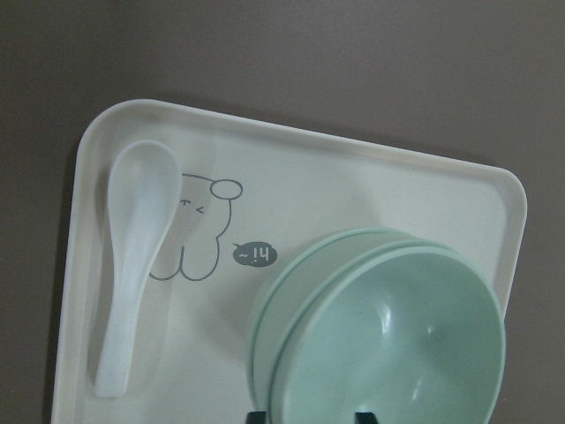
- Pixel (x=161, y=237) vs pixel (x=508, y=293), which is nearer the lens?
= pixel (x=161, y=237)
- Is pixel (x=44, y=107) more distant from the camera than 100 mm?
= yes
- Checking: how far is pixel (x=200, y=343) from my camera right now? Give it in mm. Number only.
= 250
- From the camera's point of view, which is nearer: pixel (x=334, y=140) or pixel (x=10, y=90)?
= pixel (x=10, y=90)
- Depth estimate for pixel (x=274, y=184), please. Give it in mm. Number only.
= 251
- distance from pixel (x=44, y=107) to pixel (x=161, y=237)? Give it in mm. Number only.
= 87
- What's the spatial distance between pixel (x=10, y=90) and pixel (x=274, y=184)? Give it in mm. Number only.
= 144
